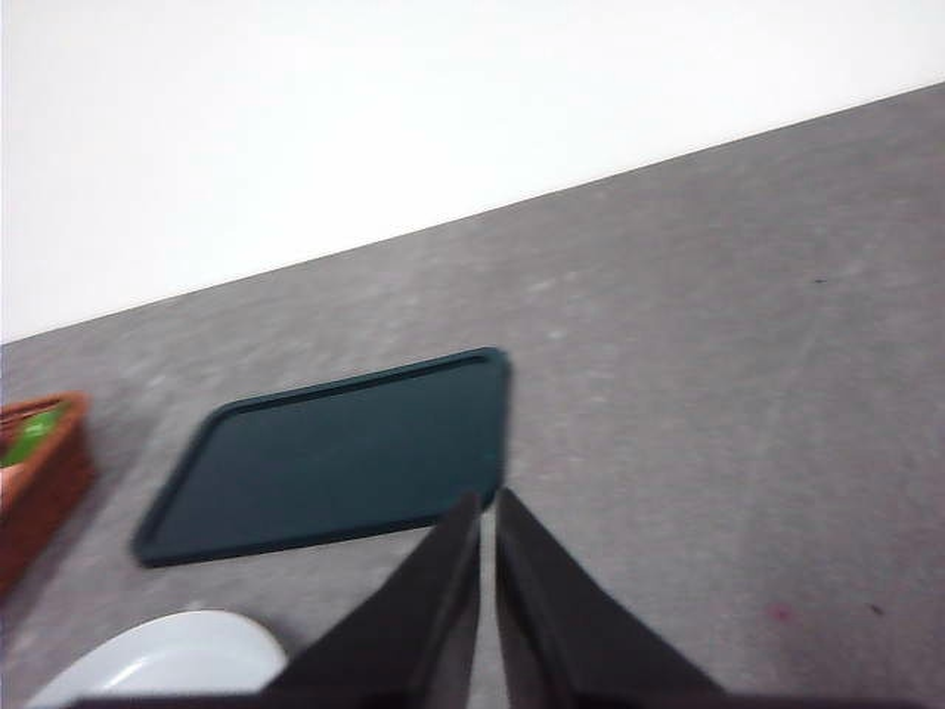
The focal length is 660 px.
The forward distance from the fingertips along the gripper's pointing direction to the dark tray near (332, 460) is 30.7 centimetres.
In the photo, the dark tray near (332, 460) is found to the left of the gripper.
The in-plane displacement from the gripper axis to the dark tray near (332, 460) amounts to 10.7 centimetres to the left and 16.9 centimetres down.
